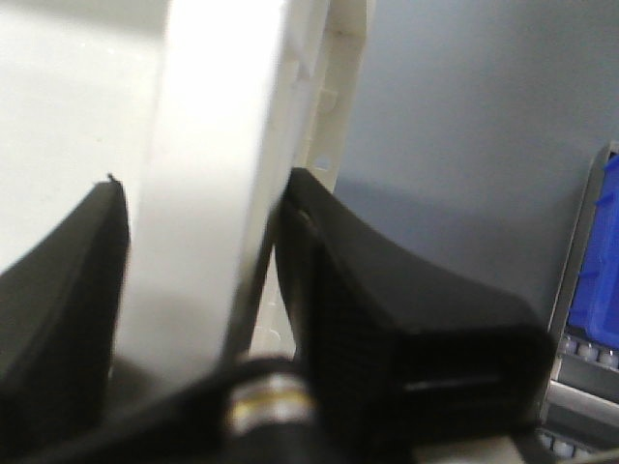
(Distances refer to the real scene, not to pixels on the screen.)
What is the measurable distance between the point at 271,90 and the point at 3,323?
5.1 cm

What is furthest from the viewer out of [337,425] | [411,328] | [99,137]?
[99,137]

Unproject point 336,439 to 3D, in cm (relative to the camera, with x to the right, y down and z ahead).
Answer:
(0.4, 3.5, 7.5)

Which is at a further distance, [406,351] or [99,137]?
[99,137]

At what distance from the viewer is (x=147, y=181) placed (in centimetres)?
7.9

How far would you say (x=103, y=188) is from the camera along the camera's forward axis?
4.44 inches

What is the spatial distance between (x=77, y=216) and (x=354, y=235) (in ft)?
0.186

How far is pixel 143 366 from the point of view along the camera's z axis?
0.081 metres

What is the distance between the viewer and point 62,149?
18.8cm

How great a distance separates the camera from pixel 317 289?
0.288 feet

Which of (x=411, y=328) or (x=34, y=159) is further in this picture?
(x=34, y=159)

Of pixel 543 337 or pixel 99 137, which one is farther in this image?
pixel 99 137

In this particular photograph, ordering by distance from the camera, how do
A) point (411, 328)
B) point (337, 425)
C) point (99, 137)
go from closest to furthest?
point (411, 328) < point (337, 425) < point (99, 137)

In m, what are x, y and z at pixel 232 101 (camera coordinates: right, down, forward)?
(-0.012, -0.019, 0.077)

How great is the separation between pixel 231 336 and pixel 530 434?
4.8 cm

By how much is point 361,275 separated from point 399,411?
0.020 metres

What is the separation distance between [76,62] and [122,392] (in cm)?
15.1

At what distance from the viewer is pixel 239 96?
0.253 feet

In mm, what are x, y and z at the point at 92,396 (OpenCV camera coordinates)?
(-38, 32, 84)

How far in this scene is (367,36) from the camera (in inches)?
7.92

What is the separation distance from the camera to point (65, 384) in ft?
0.231

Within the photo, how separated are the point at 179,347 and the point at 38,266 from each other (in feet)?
0.088

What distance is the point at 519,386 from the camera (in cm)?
6.1
